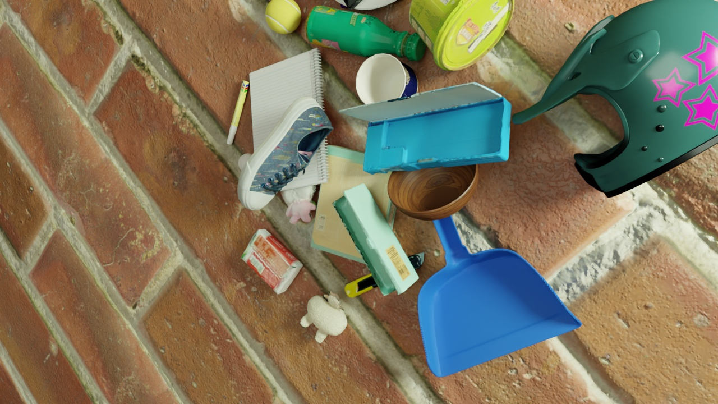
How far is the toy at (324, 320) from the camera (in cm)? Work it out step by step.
Edges: (301, 325), (341, 306)
Real size across the view ≈ 8.4 cm
Apparent size = √((341 - 301)² + (325 - 306)²) = 44 px
Focal length ≈ 510 px
Depth = focal length × real size / apparent size = 510 × 8.4 / 44 = 97.4 cm
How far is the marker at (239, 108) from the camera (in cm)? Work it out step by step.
Edges: (246, 80), (228, 144)
Real size across the view ≈ 13.5 cm
Apparent size = √((246 - 228)² + (144 - 80)²) = 66 px
Depth = focal length × real size / apparent size = 510 × 13.5 / 66 = 104.3 cm
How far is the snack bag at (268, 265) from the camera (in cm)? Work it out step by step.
Edges: (250, 240), (292, 281)
Real size across the view ≈ 11.7 cm
Apparent size = √((292 - 250)² + (281 - 240)²) = 59 px
Depth = focal length × real size / apparent size = 510 × 11.7 / 59 = 101.1 cm
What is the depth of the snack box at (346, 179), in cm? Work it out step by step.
Edges: (363, 153), (344, 258)
Real size across the view ≈ 19.1 cm
Apparent size = √((363 - 344)² + (258 - 153)²) = 107 px
Depth = focal length × real size / apparent size = 510 × 19.1 / 107 = 91.0 cm
